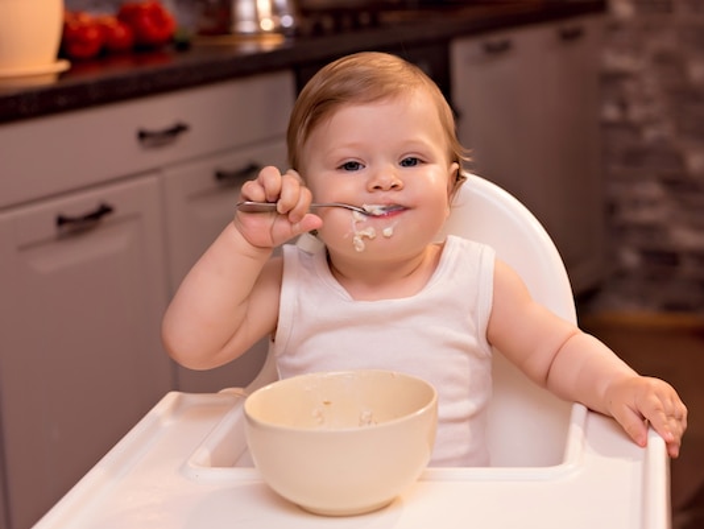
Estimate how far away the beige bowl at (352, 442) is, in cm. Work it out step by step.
Edges: (244, 430), (436, 430)
Actual size ≈ 13.9 cm
Apparent size = 436 − 244 = 192 px
Focal length ≈ 1240 px
Distance = focal length × actual size / apparent size = 1240 × 13.9 / 192 = 89.8 cm
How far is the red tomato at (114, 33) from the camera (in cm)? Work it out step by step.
Edges: (113, 15), (113, 52)
Actual size ≈ 7.9 cm
Apparent size = 52 − 15 = 37 px
Distance = focal length × actual size / apparent size = 1240 × 7.9 / 37 = 264.8 cm
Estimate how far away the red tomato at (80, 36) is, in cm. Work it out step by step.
Edges: (82, 12), (82, 59)
Actual size ≈ 9.7 cm
Apparent size = 59 − 12 = 47 px
Distance = focal length × actual size / apparent size = 1240 × 9.7 / 47 = 255.9 cm
